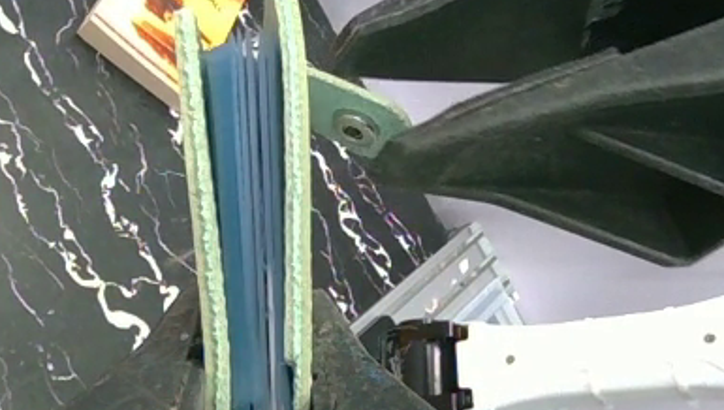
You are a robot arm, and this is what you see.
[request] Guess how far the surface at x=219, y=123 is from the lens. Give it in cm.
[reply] 10.5 cm.
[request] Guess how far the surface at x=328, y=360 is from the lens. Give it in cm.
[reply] 10.5 cm.
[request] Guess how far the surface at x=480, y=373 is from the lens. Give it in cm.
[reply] 56.4 cm.
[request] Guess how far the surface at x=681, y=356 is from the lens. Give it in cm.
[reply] 50.9 cm.
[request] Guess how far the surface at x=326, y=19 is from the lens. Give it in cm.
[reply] 84.1 cm.
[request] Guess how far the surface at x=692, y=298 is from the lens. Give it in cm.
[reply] 80.8 cm.
